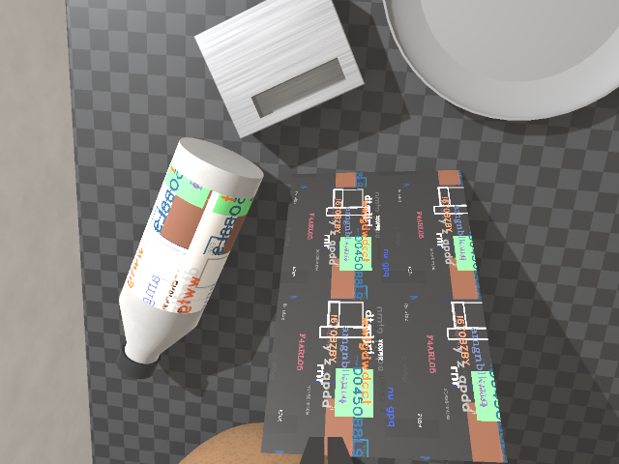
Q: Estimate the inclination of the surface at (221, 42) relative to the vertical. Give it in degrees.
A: 90
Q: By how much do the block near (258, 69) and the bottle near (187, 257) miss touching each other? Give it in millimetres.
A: 17
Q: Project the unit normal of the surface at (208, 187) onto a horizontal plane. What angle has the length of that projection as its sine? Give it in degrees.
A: 9
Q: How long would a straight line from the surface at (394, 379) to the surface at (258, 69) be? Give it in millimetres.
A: 202
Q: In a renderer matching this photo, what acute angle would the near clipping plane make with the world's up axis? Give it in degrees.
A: 73
